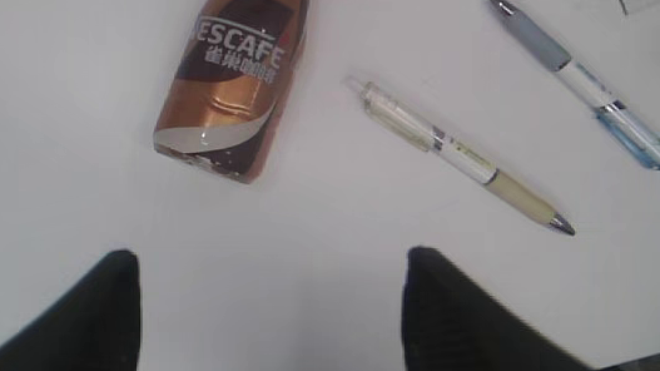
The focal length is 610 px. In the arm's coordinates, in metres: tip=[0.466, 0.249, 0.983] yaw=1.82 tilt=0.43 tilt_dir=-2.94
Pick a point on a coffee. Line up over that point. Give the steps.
Coffee: pixel (241, 70)
Going straight down, the gripper lands at: (255, 210)
Offset right in the image ~ -0.009 m
Offset up in the image ~ 0.070 m
Image right, in the arm's axes = (cos(yaw), sin(yaw)) = (cos(1.82), sin(1.82)) = (-0.247, 0.969)
Image up, in the arm's axes = (-sin(yaw), cos(yaw)) = (-0.969, -0.247)
Move = offset right * image right + offset up * image up = -0.009 * (-0.247, 0.969) + 0.070 * (-0.969, -0.247) = (-0.066, -0.026) m
New position = tip + move = (0.466, 0.249) + (-0.066, -0.026) = (0.400, 0.223) m
Length of the move = sqrt((-0.066)**2 + (-0.026)**2) = 0.071 m
Already lined up (within 0.02 m)? 0.071 >= 0.02, so no
